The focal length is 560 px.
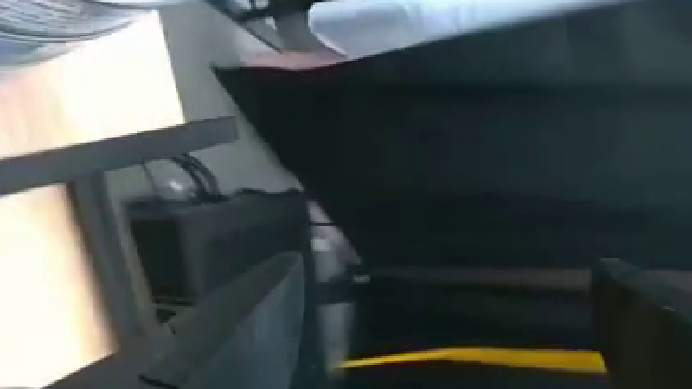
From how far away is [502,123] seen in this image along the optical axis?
3.401ft

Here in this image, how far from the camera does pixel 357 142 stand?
125.2cm

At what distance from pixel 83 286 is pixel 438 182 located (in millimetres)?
918

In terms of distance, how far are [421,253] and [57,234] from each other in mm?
1099

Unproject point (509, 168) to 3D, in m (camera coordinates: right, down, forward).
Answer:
(0.328, -0.052, 1.090)

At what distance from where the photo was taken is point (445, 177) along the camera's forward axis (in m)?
1.192

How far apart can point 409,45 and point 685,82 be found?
1.585 ft

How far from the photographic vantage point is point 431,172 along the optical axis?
1201mm

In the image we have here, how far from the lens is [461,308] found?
1467 mm

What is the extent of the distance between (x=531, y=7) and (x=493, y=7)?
0.069 meters

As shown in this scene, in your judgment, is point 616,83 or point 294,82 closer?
point 616,83

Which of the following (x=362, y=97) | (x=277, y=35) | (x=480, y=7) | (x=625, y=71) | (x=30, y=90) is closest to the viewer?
(x=30, y=90)

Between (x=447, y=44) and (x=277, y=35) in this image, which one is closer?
(x=447, y=44)

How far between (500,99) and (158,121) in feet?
2.415

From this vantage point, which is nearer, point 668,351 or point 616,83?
point 668,351

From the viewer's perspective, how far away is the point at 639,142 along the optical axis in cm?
90.9

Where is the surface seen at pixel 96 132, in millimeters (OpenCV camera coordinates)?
(-163, -41, 384)

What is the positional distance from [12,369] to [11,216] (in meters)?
0.088

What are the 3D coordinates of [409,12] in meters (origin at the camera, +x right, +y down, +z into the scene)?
(0.122, -0.345, 1.046)

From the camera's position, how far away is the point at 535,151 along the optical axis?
3.393 ft

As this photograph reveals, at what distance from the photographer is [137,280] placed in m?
0.387

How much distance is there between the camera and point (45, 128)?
0.361 m

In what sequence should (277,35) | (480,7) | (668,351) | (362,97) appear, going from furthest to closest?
(277,35) → (362,97) → (480,7) → (668,351)
